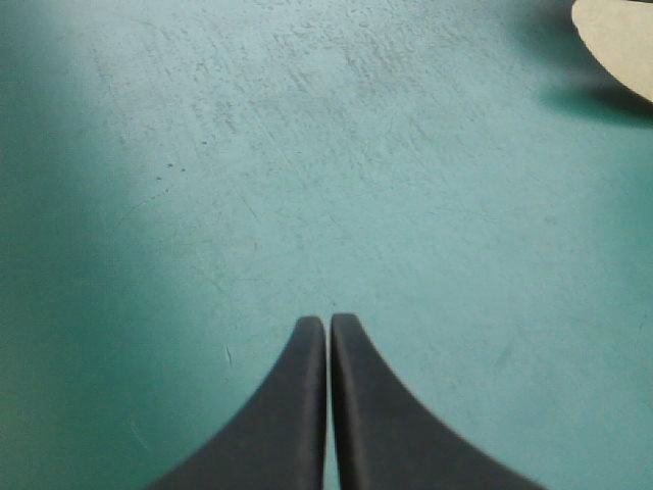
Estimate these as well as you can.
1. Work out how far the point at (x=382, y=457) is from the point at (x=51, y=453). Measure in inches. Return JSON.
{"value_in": 9.2}
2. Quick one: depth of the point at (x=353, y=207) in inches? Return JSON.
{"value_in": 13.0}
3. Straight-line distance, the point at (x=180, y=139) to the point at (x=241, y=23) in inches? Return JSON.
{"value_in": 6.2}
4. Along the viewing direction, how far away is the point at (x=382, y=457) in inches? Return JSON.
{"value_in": 2.5}
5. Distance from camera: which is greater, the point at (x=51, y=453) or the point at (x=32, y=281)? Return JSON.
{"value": "point at (x=32, y=281)"}
